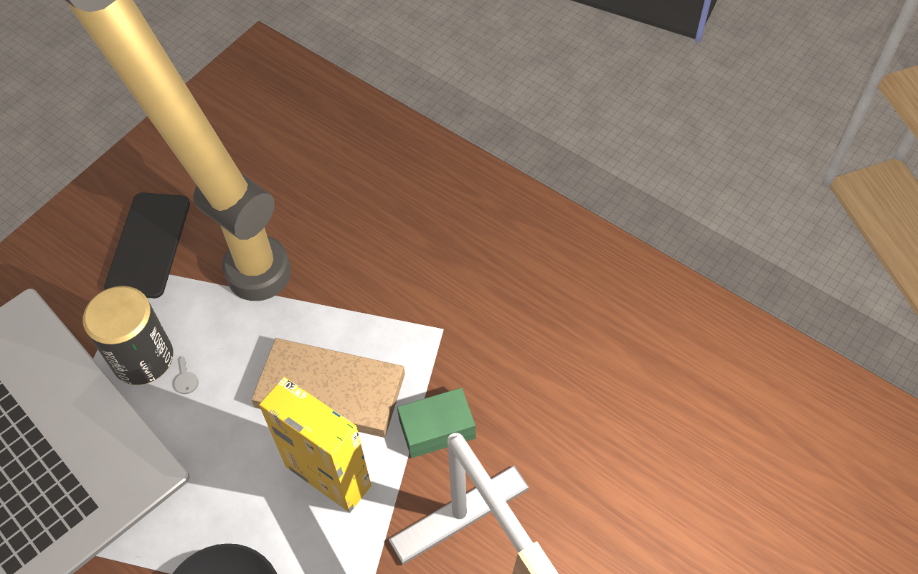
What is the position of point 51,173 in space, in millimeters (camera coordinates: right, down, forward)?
(-908, -253, 2307)

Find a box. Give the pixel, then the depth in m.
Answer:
(317, 443), 0.999 m

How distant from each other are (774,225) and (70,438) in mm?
1541

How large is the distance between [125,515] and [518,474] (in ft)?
1.414

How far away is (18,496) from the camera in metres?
1.138

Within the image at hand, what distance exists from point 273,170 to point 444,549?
0.564 metres

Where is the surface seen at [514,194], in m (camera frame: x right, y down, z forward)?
(0.073, -0.121, 1.356)

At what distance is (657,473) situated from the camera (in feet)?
3.783

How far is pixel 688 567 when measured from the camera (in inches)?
43.23

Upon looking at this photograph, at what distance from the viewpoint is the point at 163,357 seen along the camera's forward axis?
1207mm

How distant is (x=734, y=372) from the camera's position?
121.6 centimetres

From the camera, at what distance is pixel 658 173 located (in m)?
2.276

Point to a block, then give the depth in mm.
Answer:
(435, 422), 1147 mm

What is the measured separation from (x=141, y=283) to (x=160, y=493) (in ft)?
0.926

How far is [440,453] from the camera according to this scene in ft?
3.839

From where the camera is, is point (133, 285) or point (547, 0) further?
point (547, 0)

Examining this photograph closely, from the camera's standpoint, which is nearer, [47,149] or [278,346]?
[278,346]

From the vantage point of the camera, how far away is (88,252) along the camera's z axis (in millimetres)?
1320
